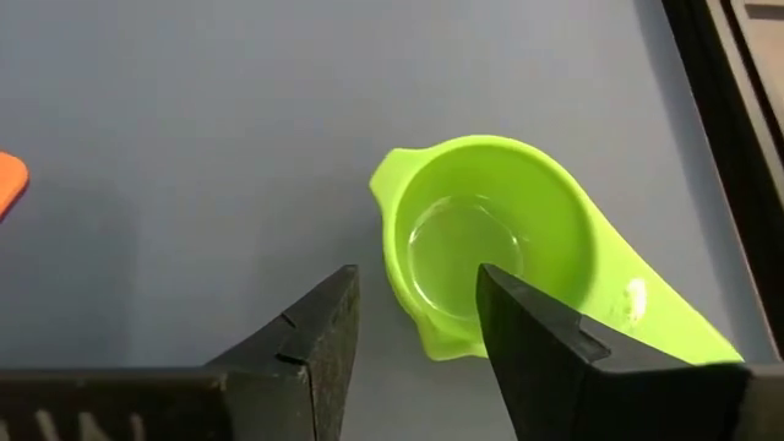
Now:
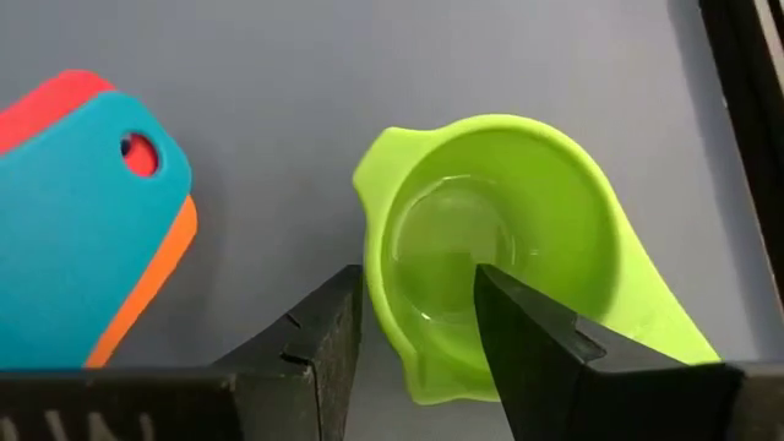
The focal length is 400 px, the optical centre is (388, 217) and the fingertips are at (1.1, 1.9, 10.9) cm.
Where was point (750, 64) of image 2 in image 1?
[723, 96]
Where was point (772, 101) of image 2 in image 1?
[742, 123]
